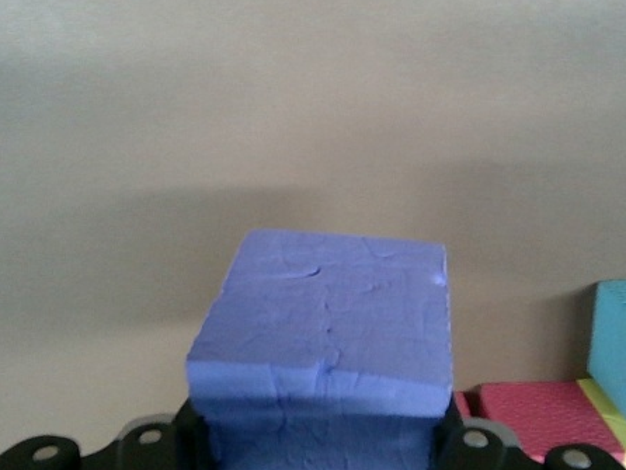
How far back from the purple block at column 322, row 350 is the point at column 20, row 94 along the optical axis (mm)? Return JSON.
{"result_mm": 137}
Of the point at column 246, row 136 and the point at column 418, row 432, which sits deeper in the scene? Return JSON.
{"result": "point at column 246, row 136"}
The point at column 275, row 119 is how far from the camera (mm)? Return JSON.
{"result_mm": 267}
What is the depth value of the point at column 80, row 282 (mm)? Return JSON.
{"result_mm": 303}
